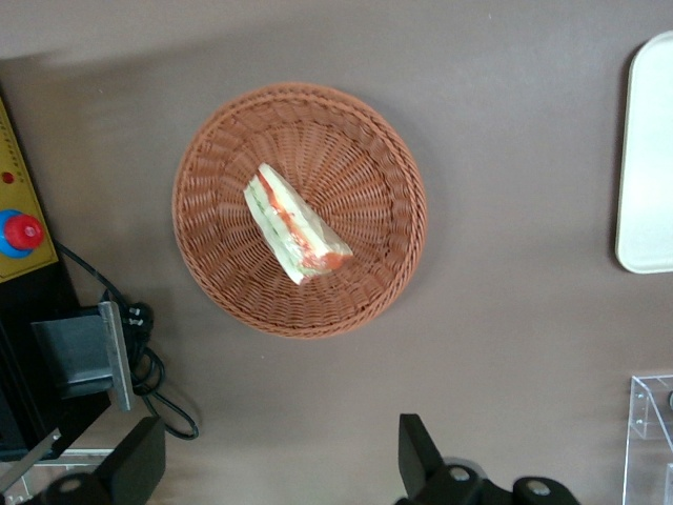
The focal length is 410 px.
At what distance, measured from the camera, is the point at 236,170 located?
49.9cm

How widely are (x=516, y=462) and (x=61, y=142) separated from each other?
76.5cm

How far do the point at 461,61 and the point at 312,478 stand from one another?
2.025 feet

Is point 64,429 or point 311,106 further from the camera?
point 64,429

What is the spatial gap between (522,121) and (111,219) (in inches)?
20.90

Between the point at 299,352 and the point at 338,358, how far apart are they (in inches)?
2.17

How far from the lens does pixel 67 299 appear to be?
1.859 ft

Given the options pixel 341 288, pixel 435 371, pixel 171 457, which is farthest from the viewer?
pixel 171 457

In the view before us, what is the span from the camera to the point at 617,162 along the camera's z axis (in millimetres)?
474

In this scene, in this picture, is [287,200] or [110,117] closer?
[287,200]

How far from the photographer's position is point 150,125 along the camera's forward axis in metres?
0.50

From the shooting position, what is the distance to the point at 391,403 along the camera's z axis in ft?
1.92

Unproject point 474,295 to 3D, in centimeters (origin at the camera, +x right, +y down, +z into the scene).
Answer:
(17.6, 4.9, 53.1)

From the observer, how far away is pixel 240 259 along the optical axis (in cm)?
53.0

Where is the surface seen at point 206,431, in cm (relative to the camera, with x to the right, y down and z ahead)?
(-20.4, 26.8, 62.4)

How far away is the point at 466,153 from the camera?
48.4 cm

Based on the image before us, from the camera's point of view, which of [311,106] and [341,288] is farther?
[341,288]

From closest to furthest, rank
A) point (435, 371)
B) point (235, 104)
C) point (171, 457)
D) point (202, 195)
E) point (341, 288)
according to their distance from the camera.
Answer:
point (235, 104), point (202, 195), point (341, 288), point (435, 371), point (171, 457)

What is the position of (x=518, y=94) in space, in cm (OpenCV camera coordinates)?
(20.5, -18.6, 46.2)

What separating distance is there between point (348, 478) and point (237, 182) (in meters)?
0.47

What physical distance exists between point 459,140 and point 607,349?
13.46 inches

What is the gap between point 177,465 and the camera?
2.119 feet

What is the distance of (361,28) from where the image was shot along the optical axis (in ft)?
1.50
